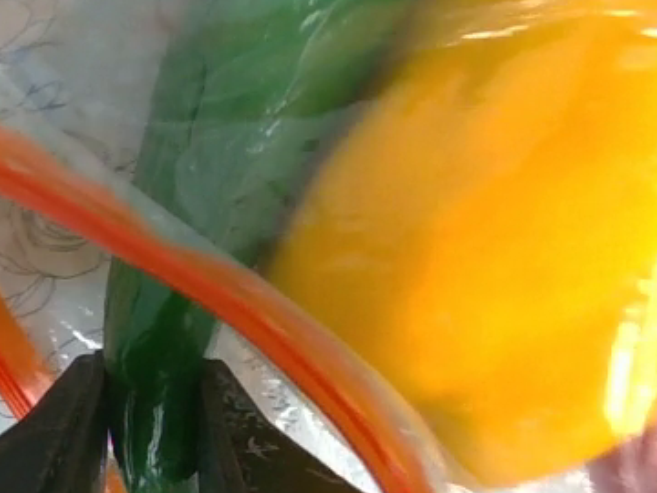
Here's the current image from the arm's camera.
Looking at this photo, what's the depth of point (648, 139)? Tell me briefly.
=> 11 cm or so.
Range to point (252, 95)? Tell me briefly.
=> I'd say 12 cm.
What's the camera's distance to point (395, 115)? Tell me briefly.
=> 12 cm, roughly.
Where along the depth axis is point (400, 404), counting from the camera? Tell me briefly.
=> The camera is 13 cm from point (400, 404).
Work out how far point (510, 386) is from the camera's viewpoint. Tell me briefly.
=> Around 12 cm.
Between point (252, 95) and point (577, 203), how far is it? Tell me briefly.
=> Roughly 5 cm.
